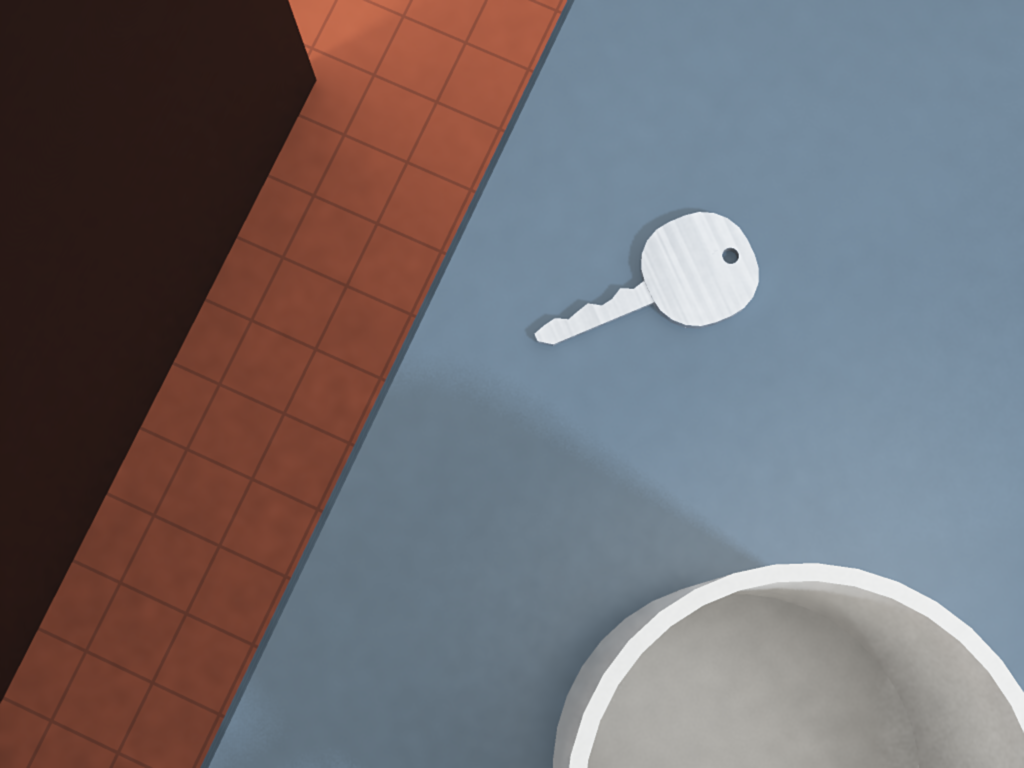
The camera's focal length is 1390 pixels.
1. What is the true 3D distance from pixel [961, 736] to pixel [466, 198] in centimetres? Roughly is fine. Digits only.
85
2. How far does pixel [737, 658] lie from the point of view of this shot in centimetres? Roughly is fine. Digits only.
31
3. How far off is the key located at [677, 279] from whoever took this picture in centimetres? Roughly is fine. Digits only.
33
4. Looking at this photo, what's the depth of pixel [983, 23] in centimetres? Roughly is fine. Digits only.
34
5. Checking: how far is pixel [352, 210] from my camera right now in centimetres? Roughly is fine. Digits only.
108
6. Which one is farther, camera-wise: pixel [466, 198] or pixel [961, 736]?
pixel [466, 198]
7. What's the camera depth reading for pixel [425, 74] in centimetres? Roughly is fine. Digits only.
110
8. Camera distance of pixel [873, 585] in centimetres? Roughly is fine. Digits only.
24
